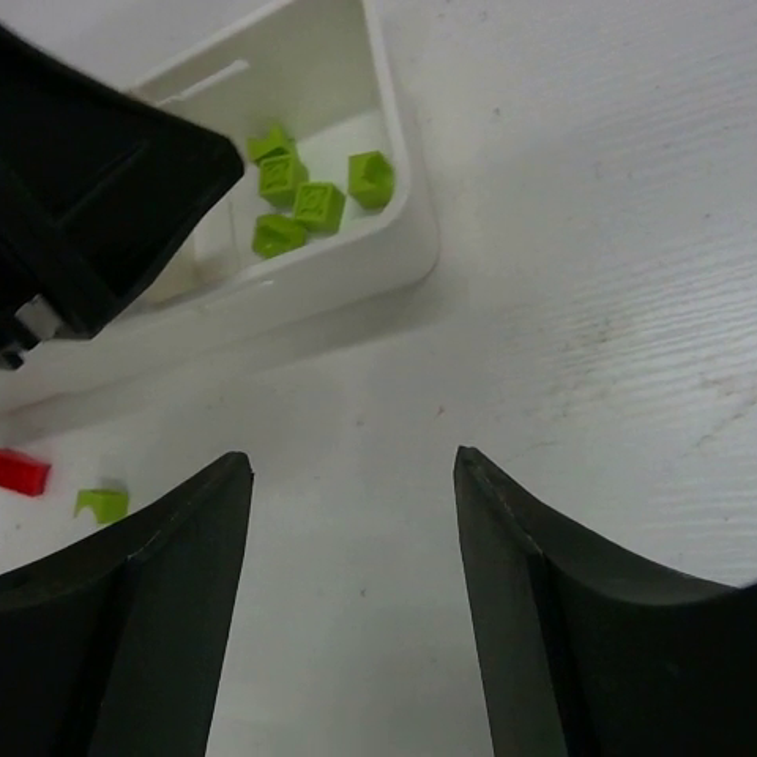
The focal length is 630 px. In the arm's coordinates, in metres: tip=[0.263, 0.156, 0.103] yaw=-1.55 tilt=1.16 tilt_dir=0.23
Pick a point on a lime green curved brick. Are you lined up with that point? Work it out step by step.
Lime green curved brick: pixel (372, 174)
Spot straight below the gripper: (460, 485)
Offset right in the image: about -0.024 m
Offset up in the image: about 0.120 m
Image right, in the arm's axes = (cos(yaw), sin(yaw)) = (cos(-1.55), sin(-1.55)) = (0.021, -1.000)
Image up, in the arm's axes = (-sin(yaw), cos(yaw)) = (1.000, 0.021)
Move = offset right * image right + offset up * image up = -0.024 * (0.021, -1.000) + 0.120 * (1.000, 0.021) = (0.119, 0.027) m
Target = tip + move = (0.263, 0.156) + (0.119, 0.027) = (0.382, 0.183) m
Distance to move = sqrt(0.119^2 + 0.027^2) = 0.122 m
Lined up (within 0.02 m)? 0.122 >= 0.02, so no
